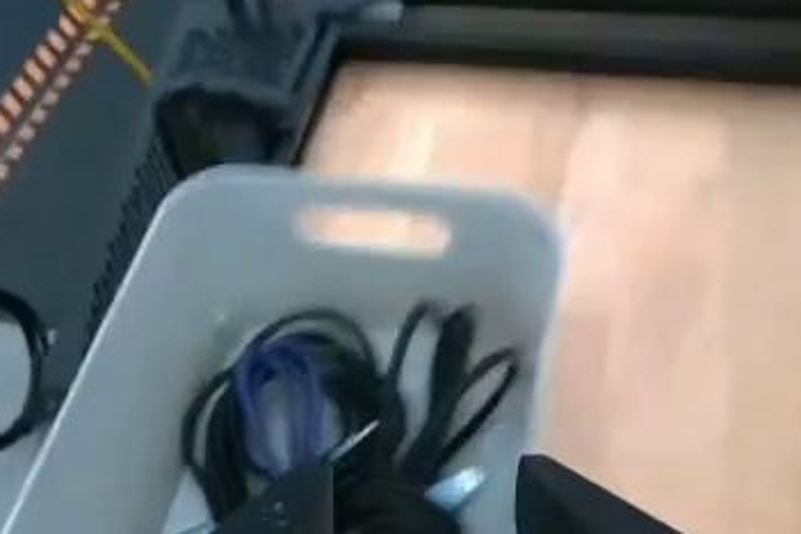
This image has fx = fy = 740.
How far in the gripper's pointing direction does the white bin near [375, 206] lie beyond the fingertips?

6.6 inches

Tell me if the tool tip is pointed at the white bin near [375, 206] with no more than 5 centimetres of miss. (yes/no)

Yes

